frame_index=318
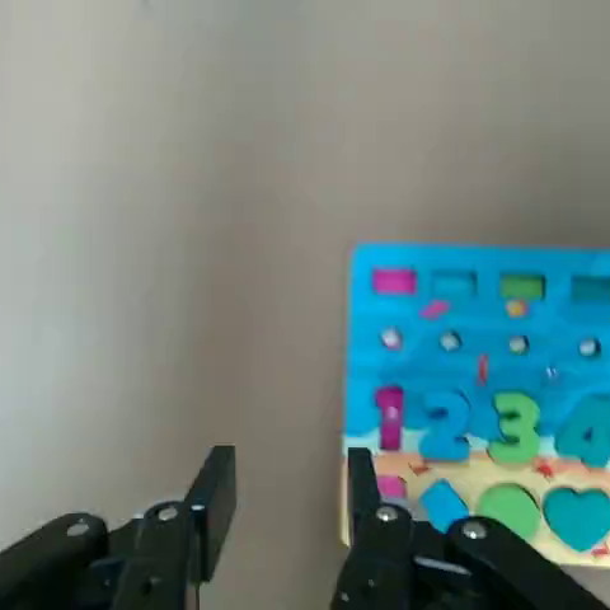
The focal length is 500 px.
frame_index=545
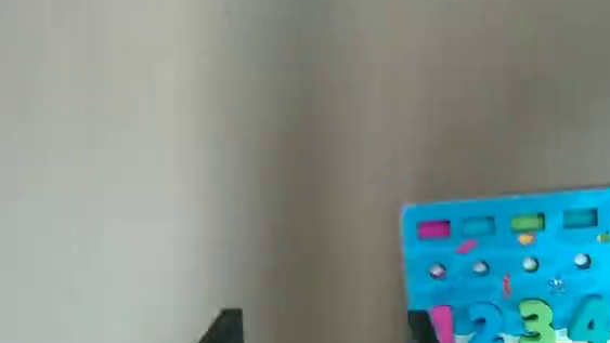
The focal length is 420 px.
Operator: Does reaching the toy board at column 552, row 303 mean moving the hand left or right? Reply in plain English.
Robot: Easy: right.
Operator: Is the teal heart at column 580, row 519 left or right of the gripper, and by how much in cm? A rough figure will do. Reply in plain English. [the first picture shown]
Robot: That's 15 cm right.
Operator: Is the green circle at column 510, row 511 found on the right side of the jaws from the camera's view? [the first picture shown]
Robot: Yes
